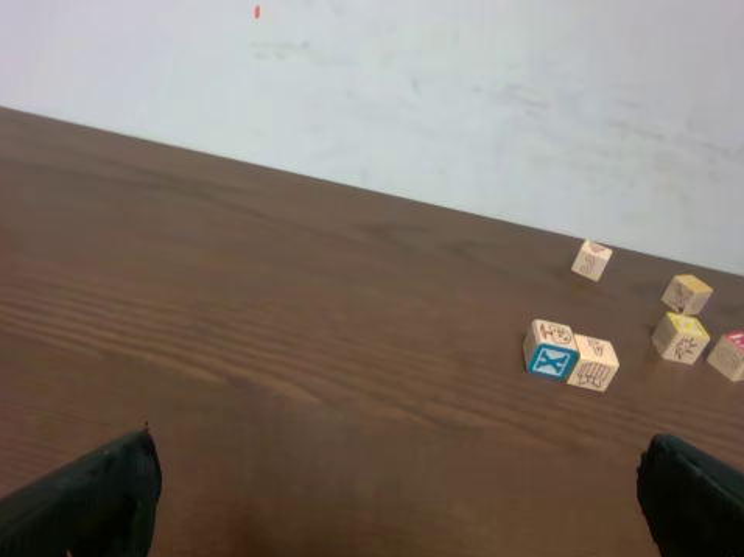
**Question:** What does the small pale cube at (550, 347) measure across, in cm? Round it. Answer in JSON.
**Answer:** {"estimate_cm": 4}

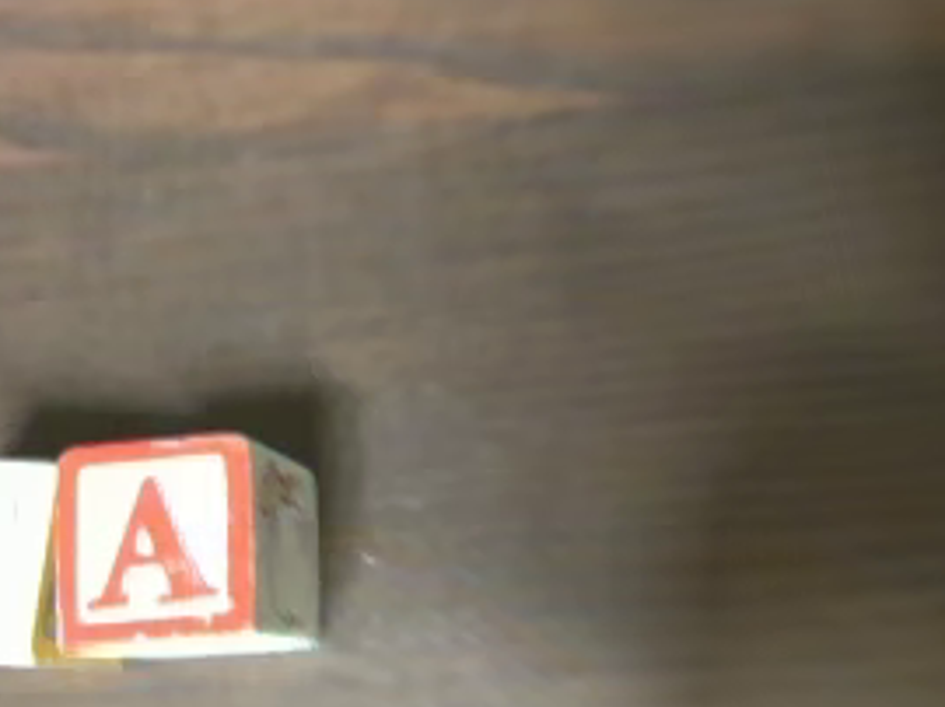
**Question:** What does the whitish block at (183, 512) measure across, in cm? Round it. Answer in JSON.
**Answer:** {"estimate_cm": 4}

